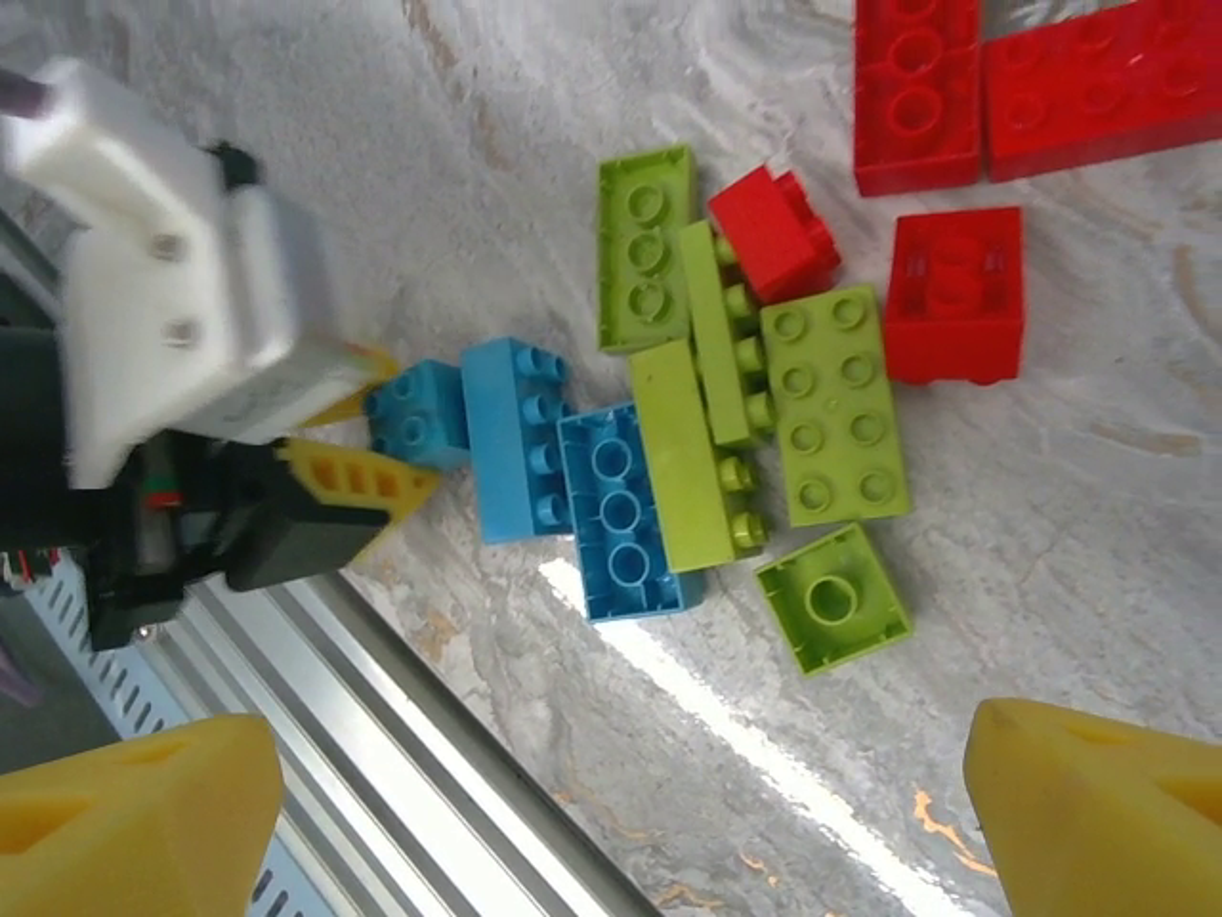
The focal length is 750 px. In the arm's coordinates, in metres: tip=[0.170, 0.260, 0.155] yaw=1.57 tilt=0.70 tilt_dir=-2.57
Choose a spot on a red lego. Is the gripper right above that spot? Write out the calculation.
Red lego: at (951, 319)
Going straight down, the gripper lands at: (803, 639)
Gap right in the image ≈ 0.042 m
Gap up in the image ≈ 0.080 m
Image right, in the arm's axes = (cos(yaw), sin(yaw)) = (cos(1.57), sin(1.57)) = (0.001, 1.000)
Image up, in the arm's axes = (-sin(yaw), cos(yaw)) = (-1.000, 0.001)
Move = gap right × image right + gap up × image up = 0.042 × (0.001, 1.000) + 0.080 × (-1.000, 0.001) = (-0.080, 0.042) m
Target = tip + move = (0.170, 0.260) + (-0.080, 0.042) = (0.090, 0.302) m
Length of the move = √((-0.080)² + 0.042²) = 0.090 m
Lined up (within 0.02 m)? 0.090 ≥ 0.02, so no
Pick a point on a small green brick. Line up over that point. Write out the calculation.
Small green brick: at (833, 600)
Going straight down, the gripper lands at: (803, 639)
Gap right in the image ≈ 0.007 m
Gap up in the image ≈ 0.010 m
Image right, in the arm's axes = (cos(yaw), sin(yaw)) = (cos(1.57), sin(1.57)) = (0.001, 1.000)
Image up, in the arm's axes = (-sin(yaw), cos(yaw)) = (-1.000, 0.001)
Move = gap right × image right + gap up × image up = 0.007 × (0.001, 1.000) + 0.010 × (-1.000, 0.001) = (-0.010, 0.007) m
Target = tip + move = (0.170, 0.260) + (-0.010, 0.007) = (0.160, 0.267) m
Length of the move = √((-0.010)² + 0.007²) = 0.012 m
Lined up already (within 0.02 m)? 0.012 < 0.02, so yes
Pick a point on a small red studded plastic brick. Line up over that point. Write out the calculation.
Small red studded plastic brick: at (919, 119)
Going straight down, the gripper lands at: (803, 639)
Gap right in the image ≈ 0.038 m
Gap up in the image ≈ 0.139 m
Image right, in the arm's axes = (cos(yaw), sin(yaw)) = (cos(1.57), sin(1.57)) = (0.001, 1.000)
Image up, in the arm's axes = (-sin(yaw), cos(yaw)) = (-1.000, 0.001)
Move = gap right × image right + gap up × image up = 0.038 × (0.001, 1.000) + 0.139 × (-1.000, 0.001) = (-0.139, 0.038) m
Target = tip + move = (0.170, 0.260) + (-0.139, 0.038) = (0.031, 0.298) m
Length of the move = √((-0.139)² + 0.038²) = 0.144 m
Lined up already (within 0.02 m)? 0.144 ≥ 0.02, so no
